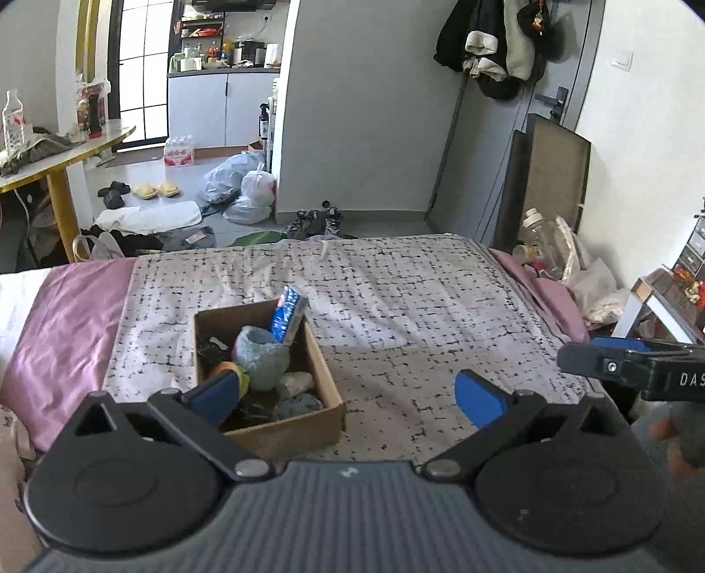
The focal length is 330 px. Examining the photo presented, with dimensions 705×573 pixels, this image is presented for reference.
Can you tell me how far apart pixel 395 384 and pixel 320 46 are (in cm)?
146.5

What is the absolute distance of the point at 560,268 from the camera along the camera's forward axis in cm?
86.1

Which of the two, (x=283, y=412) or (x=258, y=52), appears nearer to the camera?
(x=283, y=412)

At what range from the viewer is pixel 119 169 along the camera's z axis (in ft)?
7.09

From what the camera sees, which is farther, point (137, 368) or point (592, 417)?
point (137, 368)

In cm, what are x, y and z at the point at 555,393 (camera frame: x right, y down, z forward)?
(38.9, 18.5, 50.4)

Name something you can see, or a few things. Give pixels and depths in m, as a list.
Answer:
- cardboard box [287, 429]: 0.324 m
- bedspread [397, 299]: 0.674 m

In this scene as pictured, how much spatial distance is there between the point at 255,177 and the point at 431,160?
998 millimetres

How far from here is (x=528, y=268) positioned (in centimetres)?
89.9

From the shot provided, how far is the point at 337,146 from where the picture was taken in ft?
5.12

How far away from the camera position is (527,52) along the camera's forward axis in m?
0.92

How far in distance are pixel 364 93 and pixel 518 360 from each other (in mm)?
1418

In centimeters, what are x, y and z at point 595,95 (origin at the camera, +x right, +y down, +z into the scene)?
(91.5, -73.1, 77.4)

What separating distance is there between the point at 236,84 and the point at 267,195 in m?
1.32

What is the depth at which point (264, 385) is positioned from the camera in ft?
1.35

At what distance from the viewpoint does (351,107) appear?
4.730ft

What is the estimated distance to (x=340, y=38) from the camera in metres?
1.18

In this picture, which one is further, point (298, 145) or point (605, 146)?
point (298, 145)
